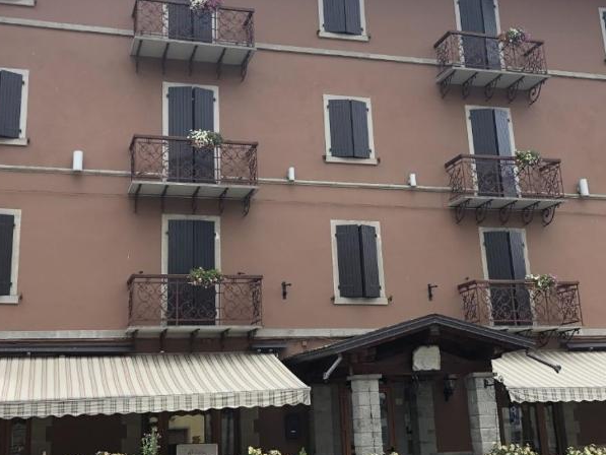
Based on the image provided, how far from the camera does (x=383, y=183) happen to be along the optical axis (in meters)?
19.3

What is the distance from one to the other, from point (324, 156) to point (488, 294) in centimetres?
475

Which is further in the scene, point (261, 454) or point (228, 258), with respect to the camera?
point (228, 258)

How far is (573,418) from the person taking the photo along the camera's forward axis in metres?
19.7

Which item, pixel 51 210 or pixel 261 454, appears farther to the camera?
pixel 51 210

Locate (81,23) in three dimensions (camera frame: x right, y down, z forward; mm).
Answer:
(-4823, -4433, 18077)

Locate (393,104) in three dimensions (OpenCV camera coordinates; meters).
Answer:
(2.15, -2.93, 19.86)

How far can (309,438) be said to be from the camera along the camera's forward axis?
17.8 m

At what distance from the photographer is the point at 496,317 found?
1882 cm

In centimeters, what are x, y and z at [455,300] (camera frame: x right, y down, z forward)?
(342, 162, 1908)

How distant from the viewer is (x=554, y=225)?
66.6 ft

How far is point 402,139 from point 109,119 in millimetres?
6745

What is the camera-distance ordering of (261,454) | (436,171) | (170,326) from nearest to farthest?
(261,454)
(170,326)
(436,171)

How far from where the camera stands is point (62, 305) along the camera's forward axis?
16576mm

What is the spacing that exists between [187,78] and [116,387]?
7.17 m

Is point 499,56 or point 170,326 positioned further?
point 499,56

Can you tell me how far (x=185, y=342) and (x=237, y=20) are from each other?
23.9ft

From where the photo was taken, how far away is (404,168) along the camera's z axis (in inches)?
769

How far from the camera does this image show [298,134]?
1900cm

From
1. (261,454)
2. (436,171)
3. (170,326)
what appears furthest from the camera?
(436,171)

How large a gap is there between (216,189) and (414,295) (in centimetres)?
503

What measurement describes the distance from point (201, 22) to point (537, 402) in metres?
10.8

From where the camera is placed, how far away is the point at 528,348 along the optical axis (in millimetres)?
15770
